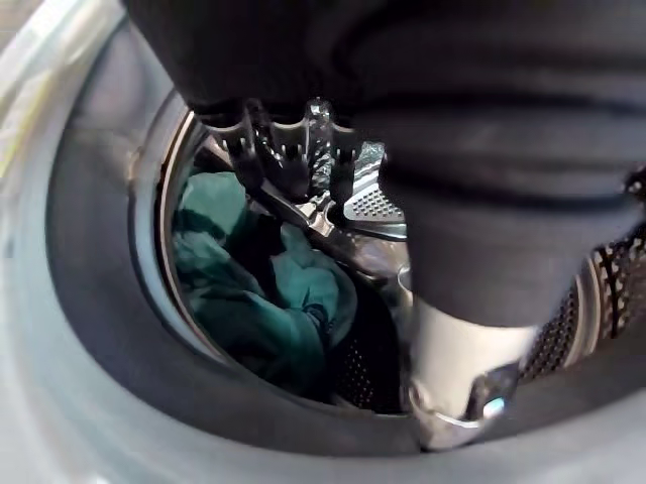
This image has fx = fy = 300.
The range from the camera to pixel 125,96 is 12.4 centimeters.
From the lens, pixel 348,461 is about 6.9 centimeters away.
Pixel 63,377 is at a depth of 8.1 centimeters.
